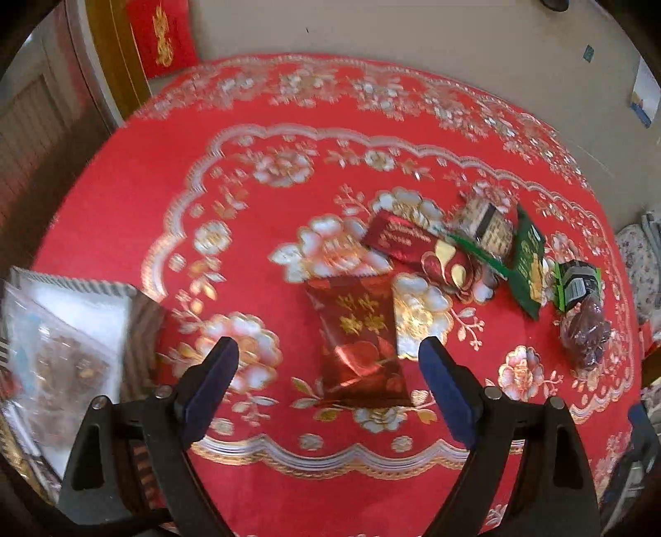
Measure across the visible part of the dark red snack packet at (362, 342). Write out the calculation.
Actual size ≈ 4.0 cm
Opposite edges: (323, 348), (395, 337)
Size in pixels = √((395 - 323)² + (348 - 337)²) = 73 px
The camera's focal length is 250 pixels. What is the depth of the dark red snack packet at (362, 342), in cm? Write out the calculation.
Distance from the camera = focal length × actual size / size in pixels = 250 × 4.0 / 73 = 13.7 cm
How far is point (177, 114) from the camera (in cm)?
24.2
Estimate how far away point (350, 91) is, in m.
0.268
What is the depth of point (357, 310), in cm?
14.1
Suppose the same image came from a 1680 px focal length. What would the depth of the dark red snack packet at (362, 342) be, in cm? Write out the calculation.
Distance from the camera = focal length × actual size / size in pixels = 1680 × 4.0 / 73 = 92.1 cm
